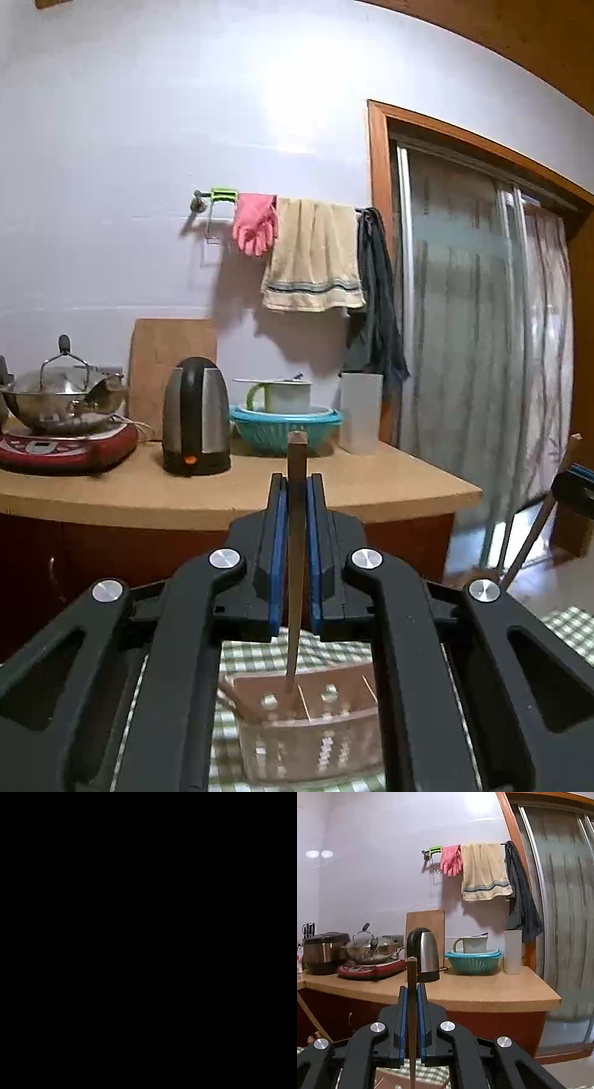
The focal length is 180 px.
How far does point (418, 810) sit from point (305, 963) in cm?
138.9

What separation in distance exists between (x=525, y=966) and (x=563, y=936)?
0.557 meters

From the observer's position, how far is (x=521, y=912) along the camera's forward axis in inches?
37.13

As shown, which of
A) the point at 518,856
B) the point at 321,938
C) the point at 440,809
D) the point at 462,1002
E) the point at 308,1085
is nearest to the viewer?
the point at 308,1085

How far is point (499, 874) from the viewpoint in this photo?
95.4 centimetres

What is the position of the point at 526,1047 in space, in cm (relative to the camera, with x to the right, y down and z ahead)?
(30.3, 36.5, 52.0)

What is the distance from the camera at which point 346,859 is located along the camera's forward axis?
1289 millimetres

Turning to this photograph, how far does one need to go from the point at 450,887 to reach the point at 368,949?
0.630 m

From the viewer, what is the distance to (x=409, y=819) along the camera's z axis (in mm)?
1152

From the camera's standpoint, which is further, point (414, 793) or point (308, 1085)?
point (414, 793)

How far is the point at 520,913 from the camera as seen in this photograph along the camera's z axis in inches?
37.13

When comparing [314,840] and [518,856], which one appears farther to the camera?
[314,840]

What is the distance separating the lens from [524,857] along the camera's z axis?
962 mm

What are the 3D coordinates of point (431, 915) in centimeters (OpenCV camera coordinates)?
(-8.8, -15.3, 112.5)

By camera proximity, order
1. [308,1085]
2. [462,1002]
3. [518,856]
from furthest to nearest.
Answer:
[518,856] → [462,1002] → [308,1085]

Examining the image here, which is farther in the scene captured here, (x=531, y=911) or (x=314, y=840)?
(x=314, y=840)

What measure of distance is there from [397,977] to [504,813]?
48.81 inches

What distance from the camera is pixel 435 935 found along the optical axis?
1.100 metres

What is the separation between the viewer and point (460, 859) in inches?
39.17

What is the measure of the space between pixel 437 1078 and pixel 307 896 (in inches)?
65.86

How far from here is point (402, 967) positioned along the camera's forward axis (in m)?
0.972

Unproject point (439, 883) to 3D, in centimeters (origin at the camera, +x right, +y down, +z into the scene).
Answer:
(-3.2, -36.6, 113.2)

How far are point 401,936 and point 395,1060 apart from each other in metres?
1.162
